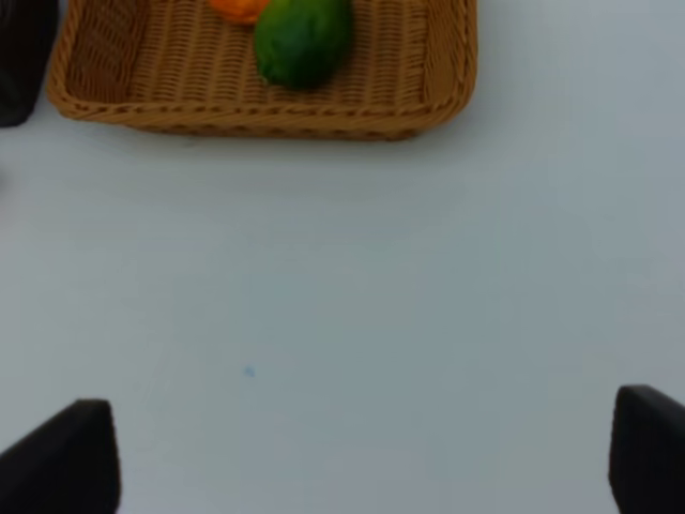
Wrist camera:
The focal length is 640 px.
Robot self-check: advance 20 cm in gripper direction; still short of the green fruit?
Yes.
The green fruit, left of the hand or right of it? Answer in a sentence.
With respect to the fingers, the green fruit is located on the left.
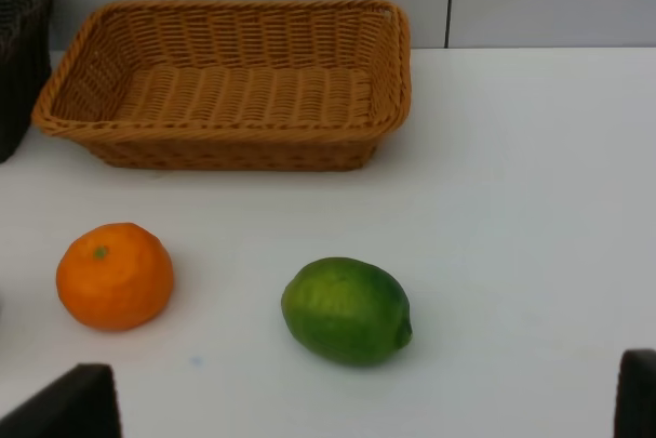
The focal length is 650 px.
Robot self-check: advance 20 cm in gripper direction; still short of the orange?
Yes.
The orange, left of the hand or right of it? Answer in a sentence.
With respect to the fingers, the orange is located on the left.
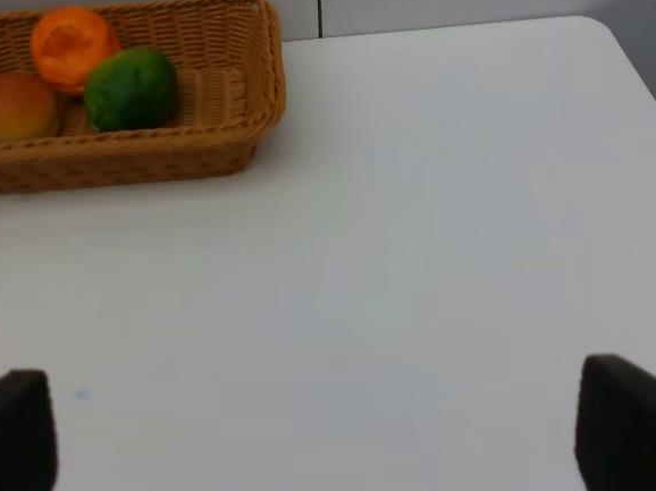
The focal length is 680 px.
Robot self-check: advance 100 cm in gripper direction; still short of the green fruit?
No.
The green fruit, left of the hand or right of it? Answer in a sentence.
With respect to the fingers, the green fruit is located on the left.
